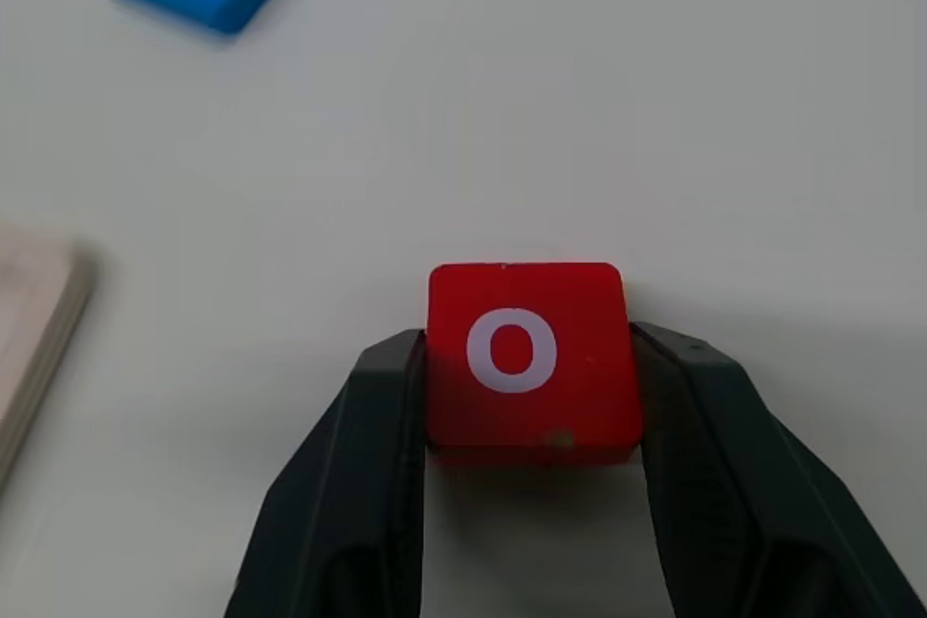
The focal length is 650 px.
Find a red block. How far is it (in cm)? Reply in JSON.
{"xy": [528, 341], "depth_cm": 9.5}
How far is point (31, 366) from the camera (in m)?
0.115
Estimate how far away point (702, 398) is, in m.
0.072
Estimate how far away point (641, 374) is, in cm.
9.1
